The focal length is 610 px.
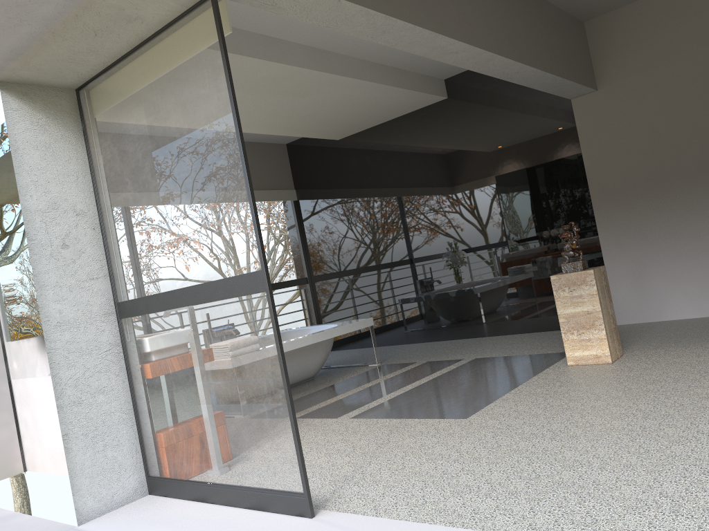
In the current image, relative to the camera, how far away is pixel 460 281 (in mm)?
7182

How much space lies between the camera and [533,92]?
253 inches

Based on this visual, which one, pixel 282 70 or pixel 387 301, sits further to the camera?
pixel 387 301

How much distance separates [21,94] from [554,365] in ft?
13.2

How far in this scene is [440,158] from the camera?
7186mm

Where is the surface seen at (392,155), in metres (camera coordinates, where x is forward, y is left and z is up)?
(7.61, -0.47, 1.28)

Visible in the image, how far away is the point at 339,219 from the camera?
27.1 feet

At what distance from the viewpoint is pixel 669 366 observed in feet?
13.3

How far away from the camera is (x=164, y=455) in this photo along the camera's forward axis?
240 centimetres

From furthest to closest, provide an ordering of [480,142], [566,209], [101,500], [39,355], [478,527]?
[480,142] → [566,209] → [39,355] → [101,500] → [478,527]

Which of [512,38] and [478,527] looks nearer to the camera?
[478,527]

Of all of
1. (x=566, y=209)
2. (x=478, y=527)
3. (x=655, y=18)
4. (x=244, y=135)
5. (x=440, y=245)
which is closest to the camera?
(x=478, y=527)

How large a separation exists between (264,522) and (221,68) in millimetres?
3279

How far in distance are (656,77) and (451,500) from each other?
4787 mm

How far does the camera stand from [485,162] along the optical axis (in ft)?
22.4

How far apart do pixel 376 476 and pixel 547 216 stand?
424 cm

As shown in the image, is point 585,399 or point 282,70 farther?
point 282,70

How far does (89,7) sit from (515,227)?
506 cm

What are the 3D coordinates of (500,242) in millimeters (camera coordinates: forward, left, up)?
(6818, -1626, 189)

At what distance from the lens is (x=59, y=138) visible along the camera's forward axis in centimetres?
335

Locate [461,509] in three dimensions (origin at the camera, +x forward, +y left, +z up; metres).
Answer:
(2.41, -0.42, -0.98)

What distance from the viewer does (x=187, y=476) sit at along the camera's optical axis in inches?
85.2

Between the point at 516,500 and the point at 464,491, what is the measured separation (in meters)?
0.26
